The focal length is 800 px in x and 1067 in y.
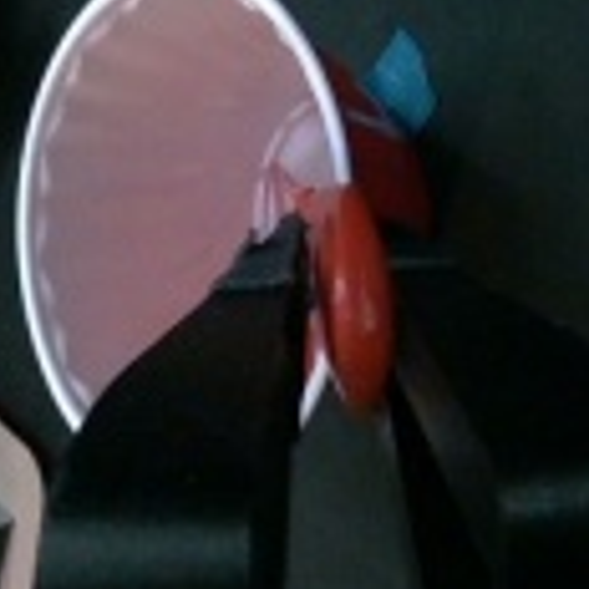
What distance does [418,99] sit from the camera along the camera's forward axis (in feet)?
0.898

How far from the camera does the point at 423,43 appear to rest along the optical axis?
0.275 metres

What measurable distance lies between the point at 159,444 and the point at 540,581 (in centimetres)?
3.6

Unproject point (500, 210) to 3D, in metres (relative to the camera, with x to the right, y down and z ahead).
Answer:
(0.068, -0.021, 0.264)

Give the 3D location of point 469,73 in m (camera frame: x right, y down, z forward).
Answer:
(0.059, -0.056, 0.267)

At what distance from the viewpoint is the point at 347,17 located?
29.0cm

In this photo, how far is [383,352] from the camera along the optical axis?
0.110 meters

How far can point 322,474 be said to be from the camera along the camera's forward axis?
304 millimetres

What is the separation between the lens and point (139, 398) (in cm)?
8.7

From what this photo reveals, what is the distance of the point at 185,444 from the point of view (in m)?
0.080

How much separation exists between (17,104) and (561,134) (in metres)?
0.256

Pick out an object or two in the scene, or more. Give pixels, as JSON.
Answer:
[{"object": "red cup", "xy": [165, 170]}]

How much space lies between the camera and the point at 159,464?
0.253ft

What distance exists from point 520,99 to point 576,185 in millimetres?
28
